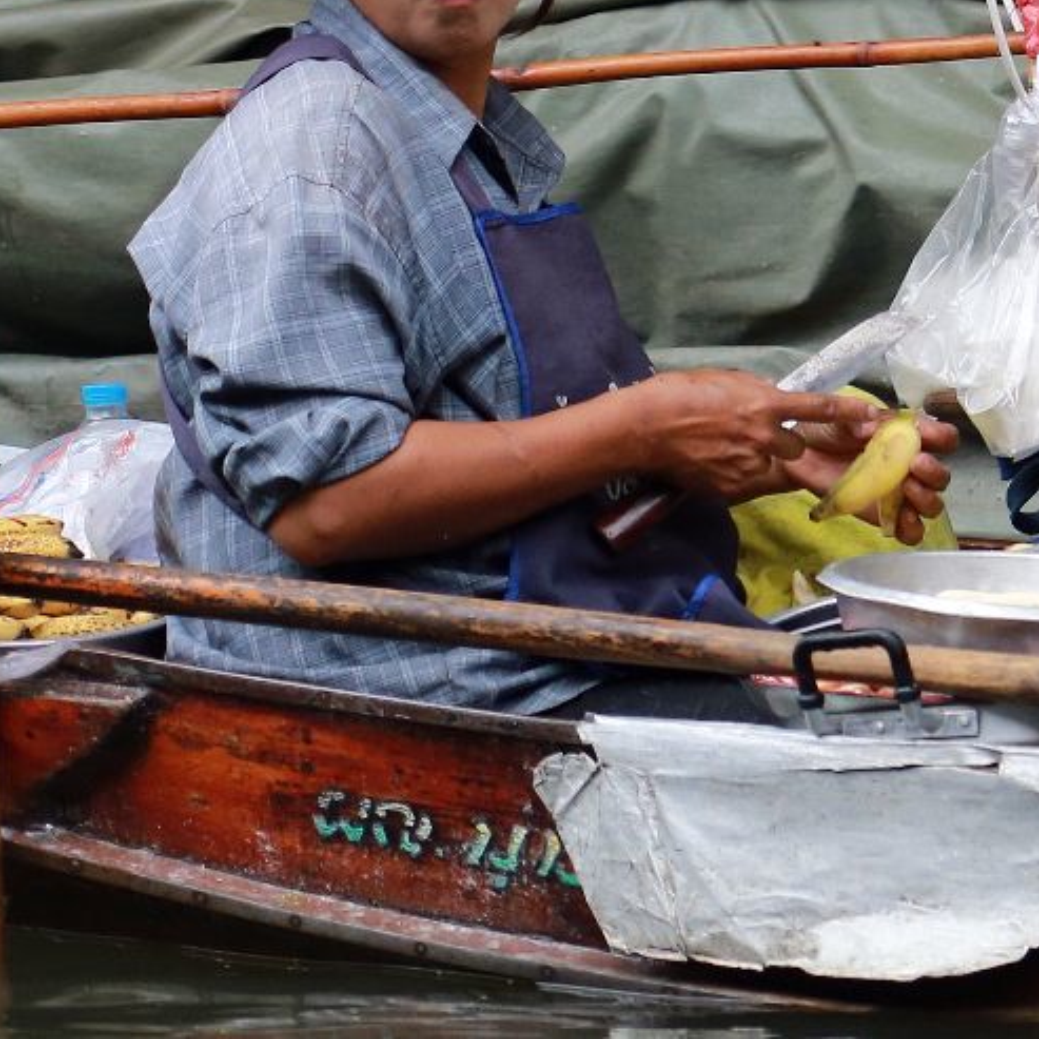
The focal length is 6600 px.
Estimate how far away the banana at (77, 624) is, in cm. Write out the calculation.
Edges: (27, 624), (141, 614)
Real size ~ 12.2 cm
Size in the image = sqrt((141 - 27)**2 + (624 - 614)**2) = 114 px
Depth = focal length * real size / size in the image = 6600 * 12.2 / 114 = 706.3 cm
